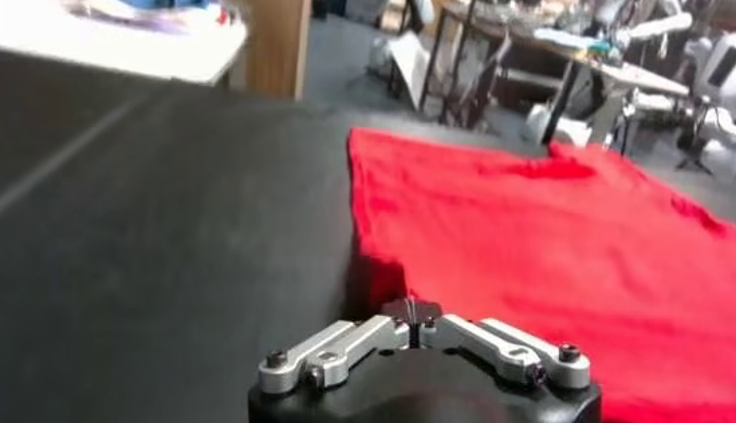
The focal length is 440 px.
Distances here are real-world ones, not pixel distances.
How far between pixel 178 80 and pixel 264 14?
1.905 feet

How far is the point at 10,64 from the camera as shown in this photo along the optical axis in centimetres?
56.3

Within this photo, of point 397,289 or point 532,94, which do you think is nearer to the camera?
point 397,289

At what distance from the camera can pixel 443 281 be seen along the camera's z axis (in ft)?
1.19

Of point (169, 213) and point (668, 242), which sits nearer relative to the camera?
point (169, 213)

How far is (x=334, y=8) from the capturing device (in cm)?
620.8

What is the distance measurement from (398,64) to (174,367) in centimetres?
314.1

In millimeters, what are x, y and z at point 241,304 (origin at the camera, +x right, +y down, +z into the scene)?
(-85, 63, 303)

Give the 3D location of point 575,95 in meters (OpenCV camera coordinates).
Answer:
(1.498, -0.835, 3.069)

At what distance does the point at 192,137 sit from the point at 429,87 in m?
3.17

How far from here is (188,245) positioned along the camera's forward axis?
1.126 feet

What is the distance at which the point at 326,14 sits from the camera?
5.85 meters

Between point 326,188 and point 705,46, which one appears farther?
point 705,46

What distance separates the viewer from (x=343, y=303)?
0.32 m

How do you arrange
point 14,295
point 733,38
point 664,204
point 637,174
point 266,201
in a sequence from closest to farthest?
point 14,295
point 266,201
point 664,204
point 637,174
point 733,38

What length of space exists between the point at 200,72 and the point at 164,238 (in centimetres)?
47.2

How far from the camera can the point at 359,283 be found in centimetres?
34.3

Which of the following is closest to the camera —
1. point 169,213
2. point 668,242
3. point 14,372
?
point 14,372

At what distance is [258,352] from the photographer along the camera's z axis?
0.27 meters

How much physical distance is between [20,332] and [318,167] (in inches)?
11.77

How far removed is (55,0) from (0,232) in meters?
0.77

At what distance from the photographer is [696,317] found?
0.39 m

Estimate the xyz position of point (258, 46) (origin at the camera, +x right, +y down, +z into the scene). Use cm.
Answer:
(-28.6, -43.2, 115.7)
